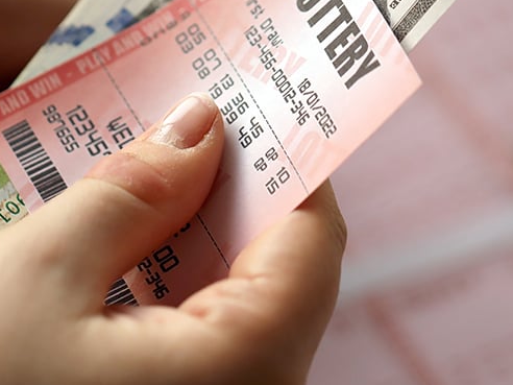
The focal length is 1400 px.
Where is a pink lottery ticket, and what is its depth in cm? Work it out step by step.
Position in the image: (259, 85)
Edges: (26, 200), (379, 13)
Apparent span = √((379 - 26)² + (200 - 13)²) = 399 px
Real span ≈ 7.8 cm
Depth = focal length · real span / apparent span = 1400 · 7.8 / 399 = 27.4 cm
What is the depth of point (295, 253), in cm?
26.1
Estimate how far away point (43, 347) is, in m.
0.25
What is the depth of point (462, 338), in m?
0.39
